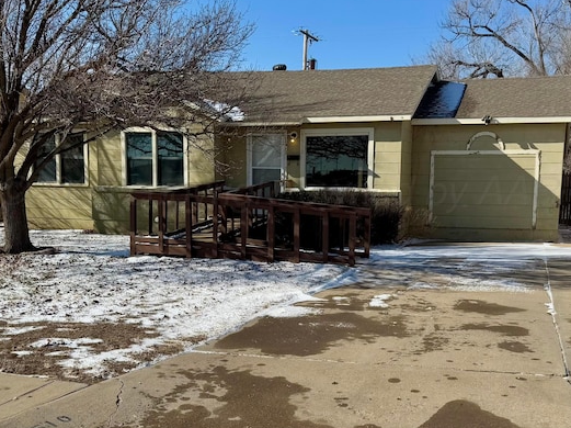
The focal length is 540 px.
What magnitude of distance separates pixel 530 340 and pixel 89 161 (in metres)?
12.2

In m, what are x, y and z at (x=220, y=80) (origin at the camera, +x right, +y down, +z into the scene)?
(-1.19, -2.45, 9.90)

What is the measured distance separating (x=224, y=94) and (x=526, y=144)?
7.65 metres

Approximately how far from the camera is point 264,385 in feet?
13.4

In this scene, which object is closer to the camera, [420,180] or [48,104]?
[48,104]

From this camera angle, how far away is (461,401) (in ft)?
12.4

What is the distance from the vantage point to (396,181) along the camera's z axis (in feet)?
42.3

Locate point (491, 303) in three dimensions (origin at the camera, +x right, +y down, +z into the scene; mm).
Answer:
(2465, 1066, 6564)

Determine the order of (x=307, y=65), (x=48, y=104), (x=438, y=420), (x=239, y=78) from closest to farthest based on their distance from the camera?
(x=438, y=420)
(x=48, y=104)
(x=239, y=78)
(x=307, y=65)

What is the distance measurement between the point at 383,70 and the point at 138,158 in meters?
7.61

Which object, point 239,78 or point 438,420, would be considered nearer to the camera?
point 438,420

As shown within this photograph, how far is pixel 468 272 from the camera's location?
8.51m

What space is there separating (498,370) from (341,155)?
372 inches

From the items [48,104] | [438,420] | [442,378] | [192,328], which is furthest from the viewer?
[48,104]

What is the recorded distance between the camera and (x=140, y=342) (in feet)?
16.6

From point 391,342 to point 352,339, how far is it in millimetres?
368

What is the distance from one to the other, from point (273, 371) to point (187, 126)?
908 cm

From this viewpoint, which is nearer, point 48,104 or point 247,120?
point 48,104

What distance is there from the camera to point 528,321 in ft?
19.0

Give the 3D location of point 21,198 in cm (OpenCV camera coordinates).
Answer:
(-480, -29, 979)

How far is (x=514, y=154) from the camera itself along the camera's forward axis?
13316 millimetres

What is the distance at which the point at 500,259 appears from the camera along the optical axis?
386 inches

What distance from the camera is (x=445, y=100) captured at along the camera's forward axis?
587 inches
